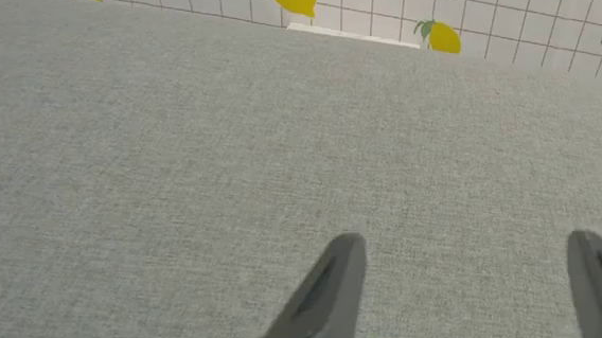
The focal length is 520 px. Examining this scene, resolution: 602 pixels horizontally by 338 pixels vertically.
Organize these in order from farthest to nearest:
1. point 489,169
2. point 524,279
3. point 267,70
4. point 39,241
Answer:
point 267,70, point 489,169, point 39,241, point 524,279

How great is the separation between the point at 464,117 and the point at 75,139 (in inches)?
7.50

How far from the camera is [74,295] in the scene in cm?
19.6

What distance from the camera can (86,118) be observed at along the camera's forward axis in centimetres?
28.4

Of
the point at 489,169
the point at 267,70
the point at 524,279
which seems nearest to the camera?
the point at 524,279

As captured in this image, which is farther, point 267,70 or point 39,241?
point 267,70

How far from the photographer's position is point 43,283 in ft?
0.661

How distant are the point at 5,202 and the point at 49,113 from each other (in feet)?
0.213

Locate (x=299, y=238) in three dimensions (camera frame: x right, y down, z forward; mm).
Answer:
(0, 27, 210)

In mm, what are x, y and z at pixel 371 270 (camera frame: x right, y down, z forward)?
(26, 39, 196)

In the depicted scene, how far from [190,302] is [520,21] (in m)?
0.780

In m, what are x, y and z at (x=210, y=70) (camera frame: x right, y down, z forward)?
(-0.049, -0.056, 0.326)

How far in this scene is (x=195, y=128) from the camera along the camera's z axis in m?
0.273

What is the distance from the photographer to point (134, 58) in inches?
13.31

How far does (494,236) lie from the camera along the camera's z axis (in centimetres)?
20.5

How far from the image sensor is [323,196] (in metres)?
0.229

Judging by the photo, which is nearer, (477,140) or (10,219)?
(10,219)

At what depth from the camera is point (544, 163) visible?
0.246 metres

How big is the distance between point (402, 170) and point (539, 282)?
85 mm

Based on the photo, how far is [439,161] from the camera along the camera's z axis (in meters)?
0.248

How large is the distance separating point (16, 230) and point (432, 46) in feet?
2.482

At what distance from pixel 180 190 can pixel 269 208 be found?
0.038 metres

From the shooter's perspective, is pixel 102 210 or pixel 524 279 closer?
pixel 524 279
